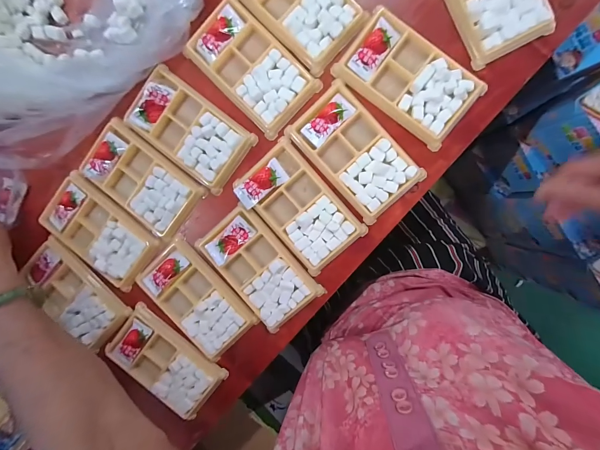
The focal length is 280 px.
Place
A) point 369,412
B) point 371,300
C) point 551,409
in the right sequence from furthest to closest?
point 371,300 → point 369,412 → point 551,409

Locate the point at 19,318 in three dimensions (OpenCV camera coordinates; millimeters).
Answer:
(-263, 87, 267)

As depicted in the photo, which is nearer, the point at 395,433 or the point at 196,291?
the point at 395,433

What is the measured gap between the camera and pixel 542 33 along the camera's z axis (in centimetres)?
27.7

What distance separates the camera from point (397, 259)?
48.0 centimetres

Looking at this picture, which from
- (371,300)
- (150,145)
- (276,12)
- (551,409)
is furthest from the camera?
(371,300)

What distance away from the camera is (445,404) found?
0.760 feet

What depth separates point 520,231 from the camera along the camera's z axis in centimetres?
70.9

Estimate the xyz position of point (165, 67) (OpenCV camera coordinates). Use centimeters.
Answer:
(-15.0, -17.6, 31.6)

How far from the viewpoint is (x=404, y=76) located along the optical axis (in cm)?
29.2

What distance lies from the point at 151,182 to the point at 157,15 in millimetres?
174

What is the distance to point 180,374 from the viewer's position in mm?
337

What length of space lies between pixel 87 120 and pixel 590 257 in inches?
33.98

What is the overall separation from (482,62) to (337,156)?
0.169 metres

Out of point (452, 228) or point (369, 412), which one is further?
point (452, 228)

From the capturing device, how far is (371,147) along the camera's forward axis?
11.69 inches

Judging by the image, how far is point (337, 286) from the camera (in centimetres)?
32.1

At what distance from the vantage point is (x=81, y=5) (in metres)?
0.324

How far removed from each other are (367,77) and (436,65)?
6.7 centimetres

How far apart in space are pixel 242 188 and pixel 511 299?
100.4 centimetres

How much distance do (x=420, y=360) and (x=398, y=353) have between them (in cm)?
3.0

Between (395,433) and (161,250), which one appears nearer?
(395,433)

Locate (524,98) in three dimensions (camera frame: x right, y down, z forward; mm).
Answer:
(428, -240, 541)
